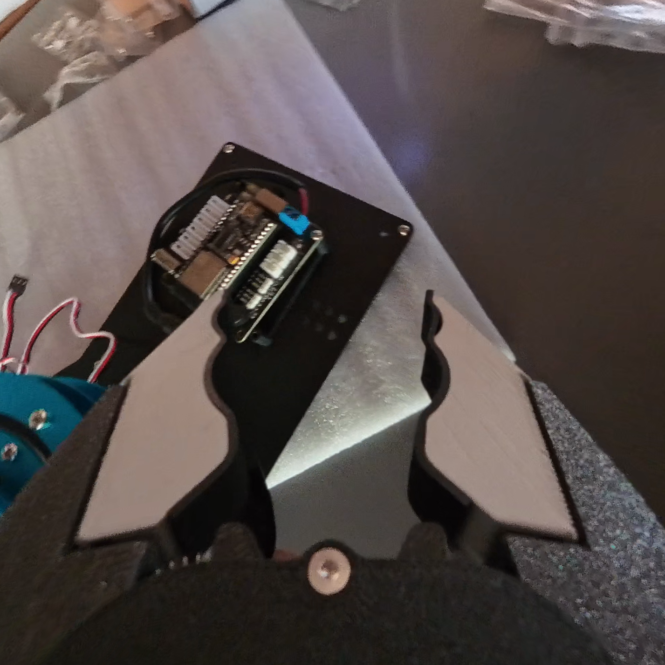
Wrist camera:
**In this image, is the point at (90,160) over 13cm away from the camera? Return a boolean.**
true

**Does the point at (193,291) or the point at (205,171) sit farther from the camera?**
the point at (205,171)

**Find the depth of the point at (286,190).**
21.4cm, roughly.

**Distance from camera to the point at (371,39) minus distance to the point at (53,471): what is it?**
It's 17.2cm farther away.

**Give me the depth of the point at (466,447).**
7.4cm.

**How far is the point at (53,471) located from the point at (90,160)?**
About 26.9cm apart.

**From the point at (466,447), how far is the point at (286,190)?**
18.2cm

